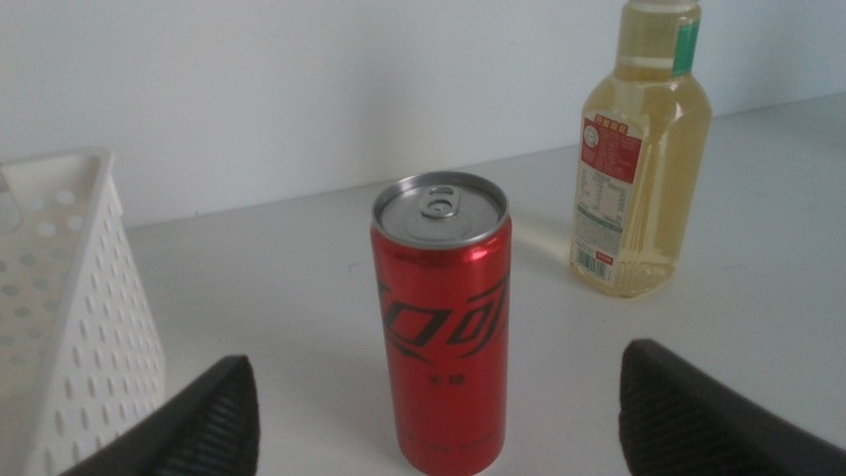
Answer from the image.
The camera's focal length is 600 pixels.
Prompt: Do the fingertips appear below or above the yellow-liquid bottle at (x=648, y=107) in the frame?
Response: below

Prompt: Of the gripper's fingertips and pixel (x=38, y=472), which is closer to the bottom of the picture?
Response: pixel (x=38, y=472)

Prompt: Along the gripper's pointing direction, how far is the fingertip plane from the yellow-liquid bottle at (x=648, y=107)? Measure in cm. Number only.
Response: 24.4

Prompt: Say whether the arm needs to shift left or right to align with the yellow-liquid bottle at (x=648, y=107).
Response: right

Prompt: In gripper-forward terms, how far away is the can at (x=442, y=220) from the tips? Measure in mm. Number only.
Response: 111

